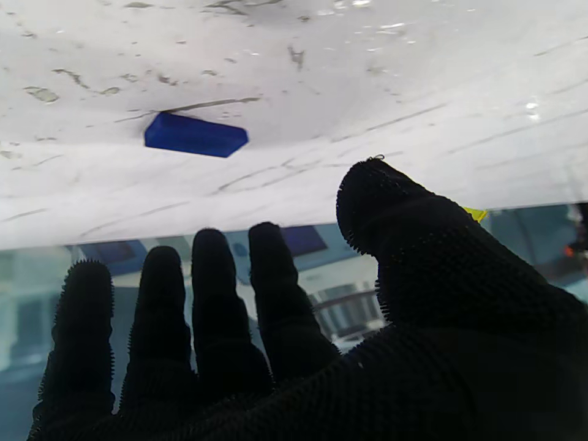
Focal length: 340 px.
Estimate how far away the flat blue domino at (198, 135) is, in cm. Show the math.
True size: about 4.4 cm
Edge pixels: (147, 128), (246, 143)
Apparent size = sqrt((246 - 147)^2 + (143 - 128)^2) = 100 px
Depth = focal length * true size / apparent size = 340 * 4.4 / 100 = 15.0 cm
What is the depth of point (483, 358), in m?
0.05
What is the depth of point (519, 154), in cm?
24.3
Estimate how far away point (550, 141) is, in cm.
22.5
